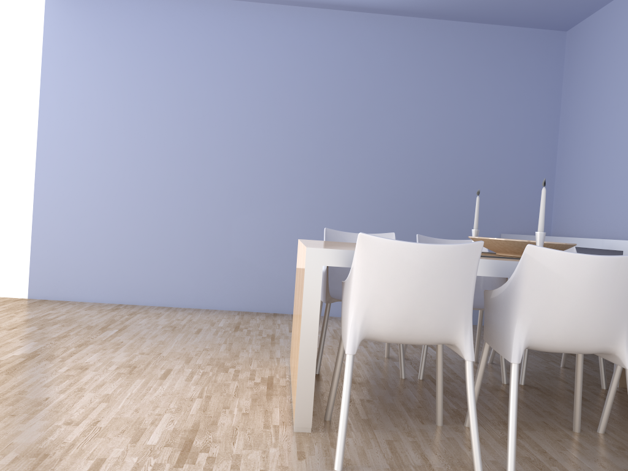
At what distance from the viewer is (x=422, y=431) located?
221 centimetres

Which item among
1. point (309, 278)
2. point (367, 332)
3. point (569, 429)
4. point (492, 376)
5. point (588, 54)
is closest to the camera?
point (367, 332)

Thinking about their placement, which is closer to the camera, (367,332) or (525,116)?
(367,332)

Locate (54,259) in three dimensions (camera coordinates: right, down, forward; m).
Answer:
(-2.23, 0.20, 4.68)

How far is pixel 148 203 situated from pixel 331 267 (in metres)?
2.13

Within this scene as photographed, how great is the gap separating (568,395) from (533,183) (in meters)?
2.52

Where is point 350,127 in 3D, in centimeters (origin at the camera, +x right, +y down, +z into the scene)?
(32, -95, 480)

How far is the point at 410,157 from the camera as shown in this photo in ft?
15.9

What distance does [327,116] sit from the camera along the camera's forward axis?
4787 mm

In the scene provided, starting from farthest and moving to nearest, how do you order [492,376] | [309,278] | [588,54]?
[588,54]
[492,376]
[309,278]

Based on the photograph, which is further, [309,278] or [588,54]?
[588,54]

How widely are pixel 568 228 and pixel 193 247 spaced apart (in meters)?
3.23

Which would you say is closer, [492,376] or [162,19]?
[492,376]

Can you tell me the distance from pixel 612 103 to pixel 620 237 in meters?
1.03

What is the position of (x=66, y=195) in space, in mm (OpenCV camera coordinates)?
(-2126, -340, 4673)

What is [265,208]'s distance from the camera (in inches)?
188

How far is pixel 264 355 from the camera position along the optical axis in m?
3.28

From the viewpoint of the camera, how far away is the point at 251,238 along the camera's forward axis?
15.7ft

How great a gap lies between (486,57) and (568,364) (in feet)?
9.04

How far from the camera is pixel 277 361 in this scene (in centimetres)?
315

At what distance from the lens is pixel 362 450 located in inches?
77.9

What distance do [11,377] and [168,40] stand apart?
125 inches

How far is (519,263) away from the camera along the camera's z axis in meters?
1.95
